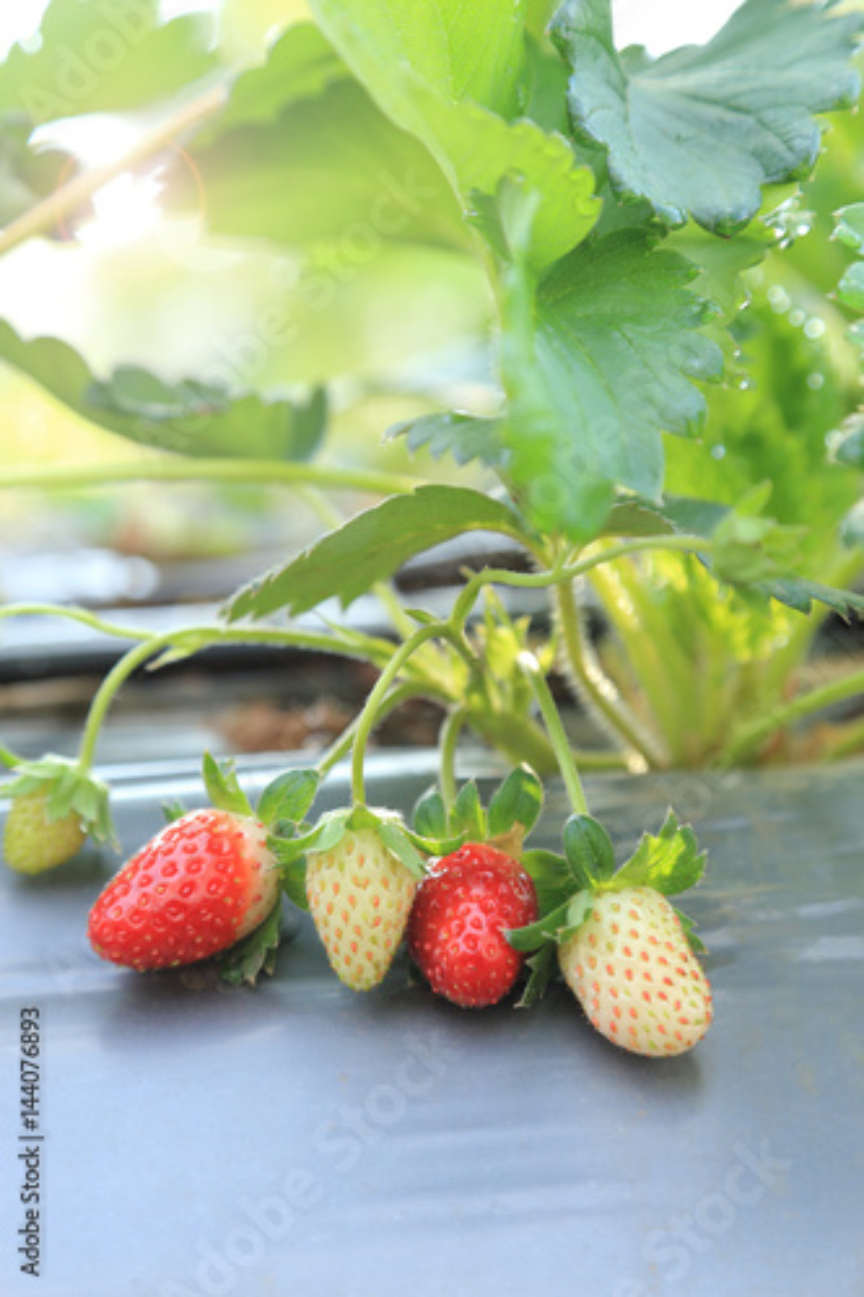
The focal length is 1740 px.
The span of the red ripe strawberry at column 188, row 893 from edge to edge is 2.4 cm.
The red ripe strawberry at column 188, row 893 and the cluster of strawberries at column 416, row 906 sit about 4.2 cm from each other.
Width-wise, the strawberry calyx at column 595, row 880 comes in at 3.8 cm.
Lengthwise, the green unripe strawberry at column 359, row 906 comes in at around 2.8 cm.
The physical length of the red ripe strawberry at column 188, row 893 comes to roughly 3.7 cm.
